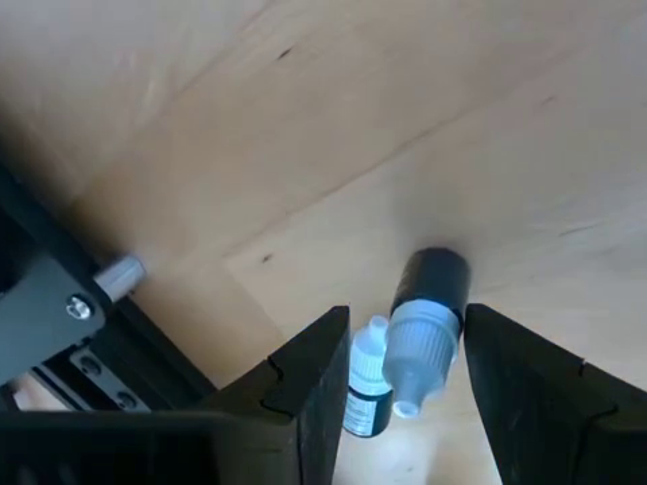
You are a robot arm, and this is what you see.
**What's the range from the camera to the tiny dark bottle at pixel (430, 313)?
(1) 0.40 m
(2) 0.11 m
(3) 0.26 m
(4) 0.16 m**
2

**What's the range from the camera to the spot at (147, 46)?
(1) 0.13 m
(2) 0.56 m
(3) 0.34 m
(4) 0.21 m**
1

**What's the range from the camera to the spot at (214, 177)?
(1) 0.15 m
(2) 0.30 m**
1

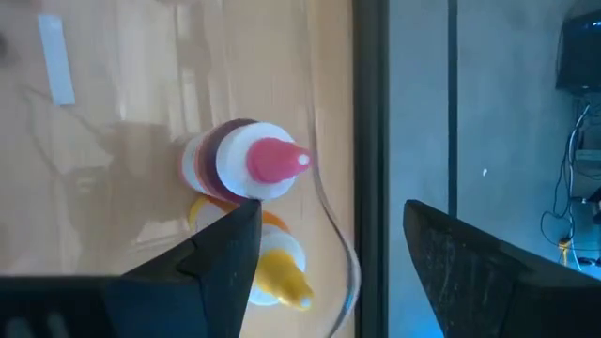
**What's the range from the camera to the spot at (525, 101)?
(1) 4.63 m
(2) 2.35 m
(3) 1.19 m**
3

**What's the range from the camera to the spot at (342, 287)?
(1) 0.47 m
(2) 0.22 m
(3) 1.00 m**
2

**What's the range from the camera to the spot at (159, 115)?
(1) 0.11 m
(2) 0.16 m**
2

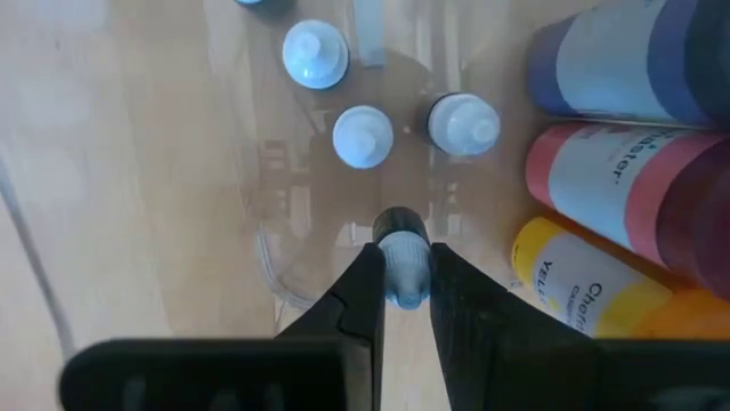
**What's the range from the camera to the spot at (655, 135)?
(1) 0.36 m
(2) 0.09 m
(3) 0.18 m**
2

**What's the range from the camera to the tiny white-tipped food-coloring bottle at pixel (400, 268)?
(1) 0.02 m
(2) 0.04 m
(3) 0.01 m
(4) 0.09 m**
4

**What's the range from the camera to the spot at (530, 362) in meters? Roughly is fine.**
0.05 m.

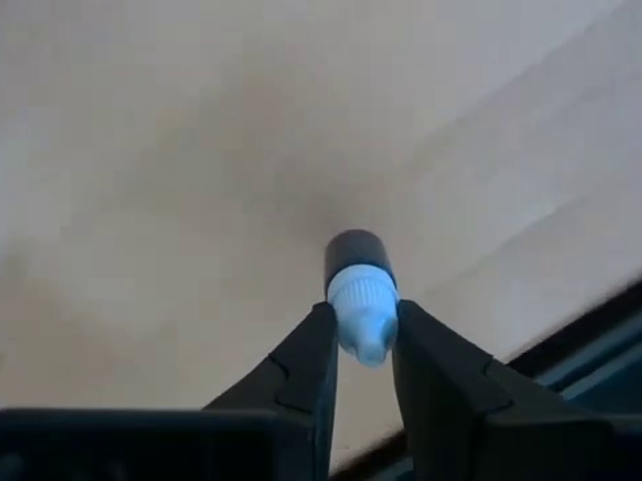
**What's the range from the camera to the spot at (167, 217)?
(1) 0.15 m
(2) 0.10 m
(3) 0.21 m**
1

**What's the range from the camera to the spot at (285, 432)?
(1) 0.06 m
(2) 0.04 m**
2

**What's the range from the camera to the small bottle at pixel (361, 297)?
(1) 0.10 m
(2) 0.14 m**
1

